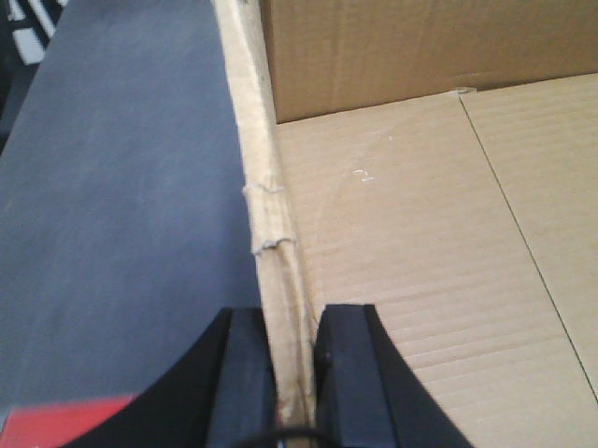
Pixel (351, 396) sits 2.9 inches from the camera.
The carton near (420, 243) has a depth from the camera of 11.8 inches.
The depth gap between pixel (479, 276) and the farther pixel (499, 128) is 1.8 inches.
